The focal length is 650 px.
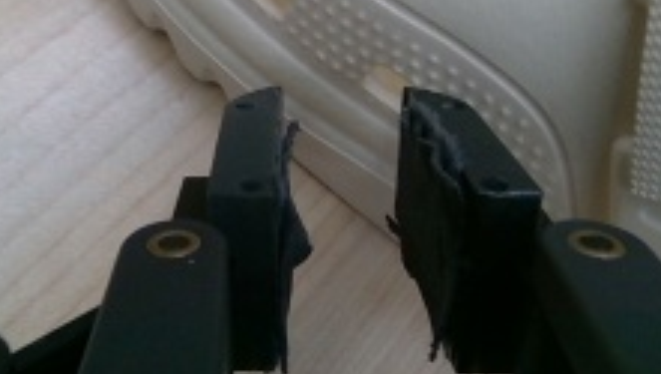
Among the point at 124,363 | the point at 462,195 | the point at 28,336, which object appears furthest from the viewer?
the point at 28,336

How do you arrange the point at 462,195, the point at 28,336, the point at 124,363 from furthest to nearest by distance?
1. the point at 28,336
2. the point at 462,195
3. the point at 124,363

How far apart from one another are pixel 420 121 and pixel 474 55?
0.039ft

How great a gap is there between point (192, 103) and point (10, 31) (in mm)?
40

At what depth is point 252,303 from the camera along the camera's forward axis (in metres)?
0.078

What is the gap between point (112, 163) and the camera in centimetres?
13.1

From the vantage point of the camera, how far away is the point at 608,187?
0.332 feet

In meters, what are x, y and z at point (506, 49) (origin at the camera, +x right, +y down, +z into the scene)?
(0.026, -0.021, 0.098)

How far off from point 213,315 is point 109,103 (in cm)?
8.5

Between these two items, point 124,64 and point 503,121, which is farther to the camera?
point 124,64

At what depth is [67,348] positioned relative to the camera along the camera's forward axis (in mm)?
67

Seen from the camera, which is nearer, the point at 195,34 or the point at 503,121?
the point at 503,121

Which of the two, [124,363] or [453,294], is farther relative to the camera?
[453,294]

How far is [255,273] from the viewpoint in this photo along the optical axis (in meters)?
0.077

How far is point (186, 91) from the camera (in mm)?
139

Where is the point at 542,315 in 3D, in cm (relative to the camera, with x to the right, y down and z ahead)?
(2.3, 1.4, 7.6)

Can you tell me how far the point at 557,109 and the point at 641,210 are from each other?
1.9 centimetres

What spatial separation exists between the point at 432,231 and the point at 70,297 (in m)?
0.076

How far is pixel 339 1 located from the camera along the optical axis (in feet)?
0.345

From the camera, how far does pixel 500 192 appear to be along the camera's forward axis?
74 millimetres

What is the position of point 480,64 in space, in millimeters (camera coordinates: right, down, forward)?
(20, -17, 90)

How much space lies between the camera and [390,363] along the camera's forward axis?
147mm

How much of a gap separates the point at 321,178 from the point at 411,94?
0.169ft
